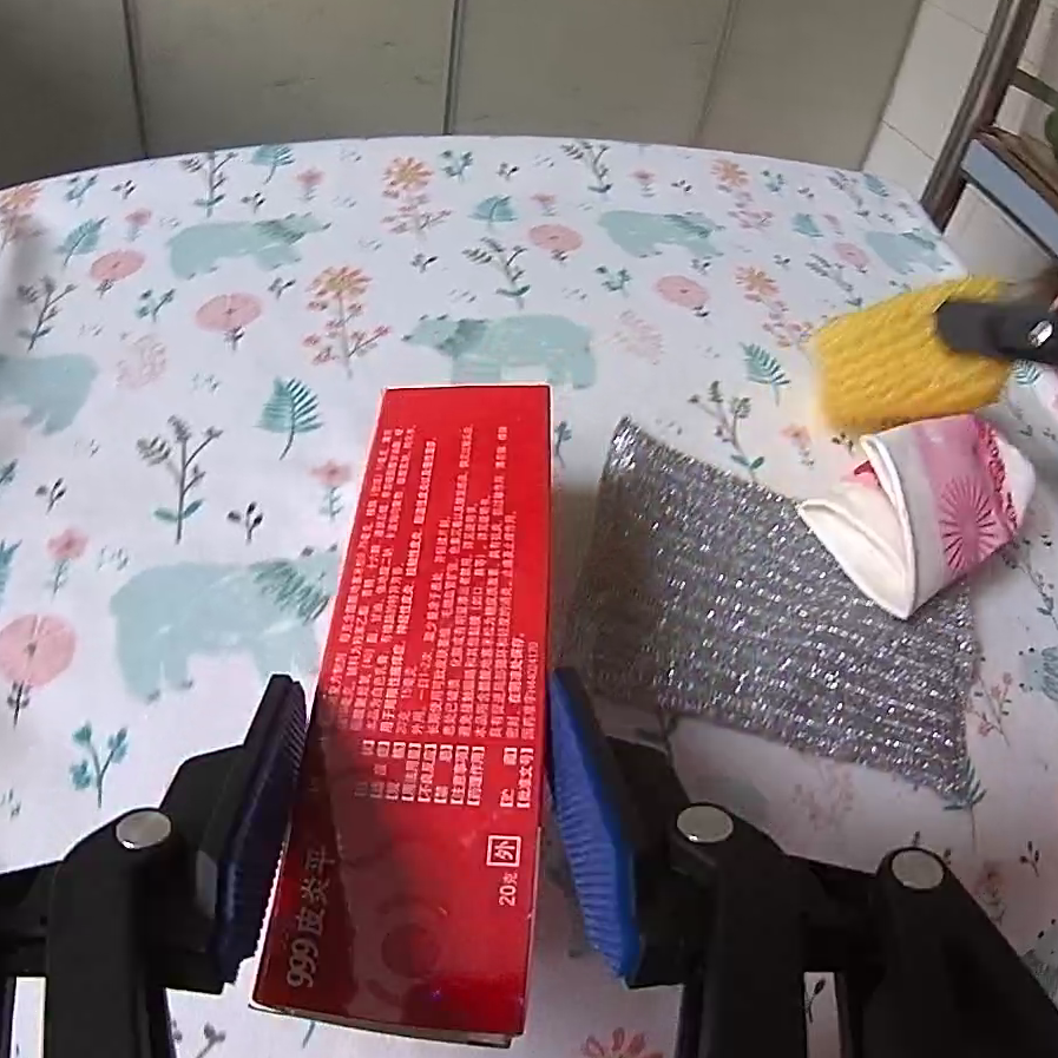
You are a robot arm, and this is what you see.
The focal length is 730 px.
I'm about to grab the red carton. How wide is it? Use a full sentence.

A grasp on the red carton requires a jaw opening of about 38 mm.

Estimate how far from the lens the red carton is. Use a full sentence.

Measured from the camera, the red carton is 96 mm away.

